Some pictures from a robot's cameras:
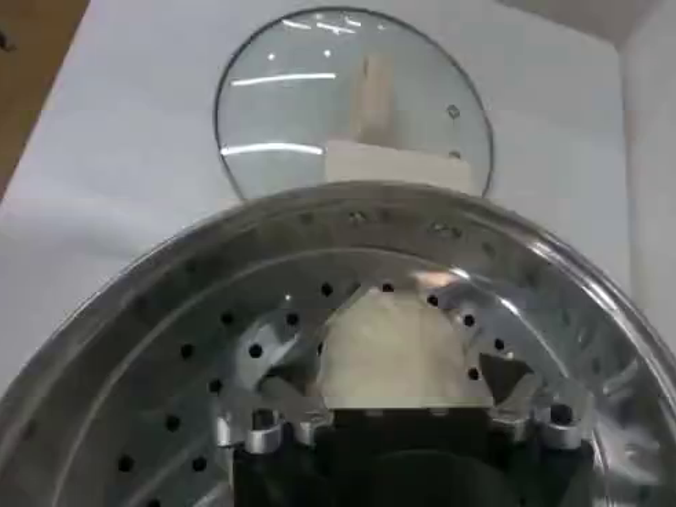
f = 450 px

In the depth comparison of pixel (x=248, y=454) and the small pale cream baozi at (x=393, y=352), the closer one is pixel (x=248, y=454).
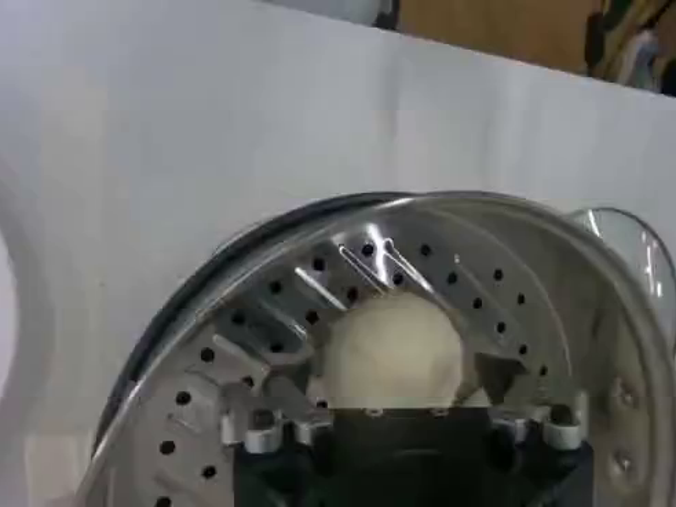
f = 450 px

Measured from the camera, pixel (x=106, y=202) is 0.334 meters away.
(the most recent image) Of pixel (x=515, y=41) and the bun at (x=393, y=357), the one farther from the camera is pixel (x=515, y=41).
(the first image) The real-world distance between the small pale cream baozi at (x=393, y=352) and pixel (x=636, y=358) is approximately 0.108 meters.
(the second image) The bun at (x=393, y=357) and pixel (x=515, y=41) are 1.288 meters apart.
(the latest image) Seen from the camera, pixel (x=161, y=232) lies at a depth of 0.347 meters.
